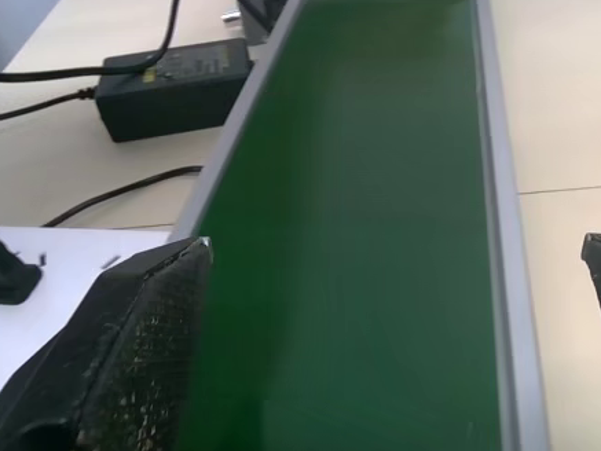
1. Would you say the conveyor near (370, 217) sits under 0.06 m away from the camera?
nope
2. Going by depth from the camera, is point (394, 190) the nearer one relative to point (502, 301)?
nope
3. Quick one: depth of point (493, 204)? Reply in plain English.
Somewhere near 0.154 m.
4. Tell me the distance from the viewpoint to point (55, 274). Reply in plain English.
Its depth is about 0.229 m.
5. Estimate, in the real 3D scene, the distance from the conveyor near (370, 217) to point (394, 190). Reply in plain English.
I get 0.013 m.
